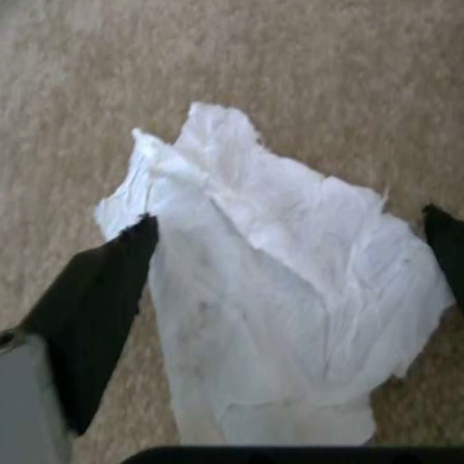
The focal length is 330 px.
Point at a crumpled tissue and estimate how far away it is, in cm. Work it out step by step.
Position in the image: (276, 312)
Edges: (95, 211), (388, 377)
Apparent span = √((388 - 95)² + (377 - 211)²) = 337 px
Real span ≈ 12.9 cm
Distance from the camera = focal length · real span / apparent span = 330 · 12.9 / 337 = 12.6 cm
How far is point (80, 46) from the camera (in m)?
0.17
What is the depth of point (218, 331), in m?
0.12
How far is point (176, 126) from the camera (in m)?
0.15
